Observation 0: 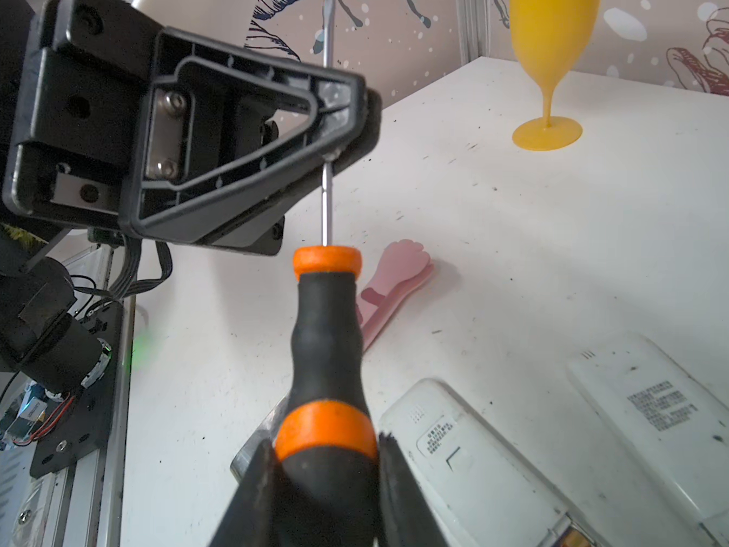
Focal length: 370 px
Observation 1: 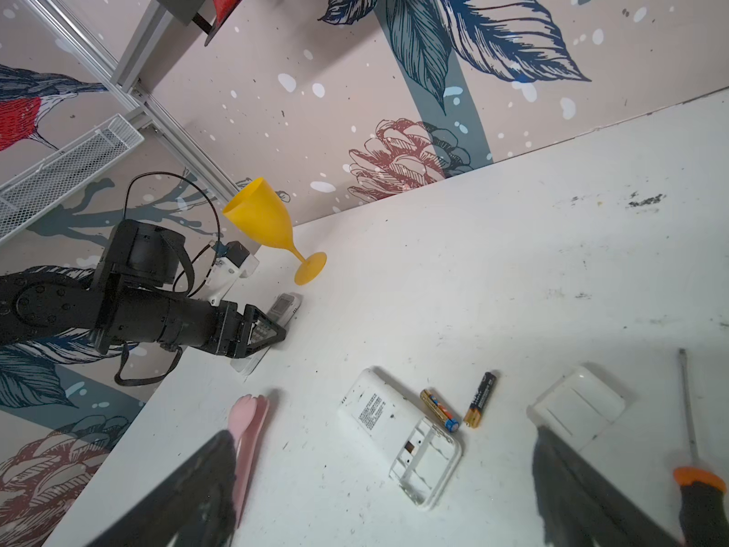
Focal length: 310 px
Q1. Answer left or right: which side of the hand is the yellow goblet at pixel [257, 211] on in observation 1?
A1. left

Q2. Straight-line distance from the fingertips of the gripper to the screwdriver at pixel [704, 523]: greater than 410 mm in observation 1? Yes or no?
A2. no

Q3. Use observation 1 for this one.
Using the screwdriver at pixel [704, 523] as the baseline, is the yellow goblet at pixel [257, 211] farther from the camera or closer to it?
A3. farther

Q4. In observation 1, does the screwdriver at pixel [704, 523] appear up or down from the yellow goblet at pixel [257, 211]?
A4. down

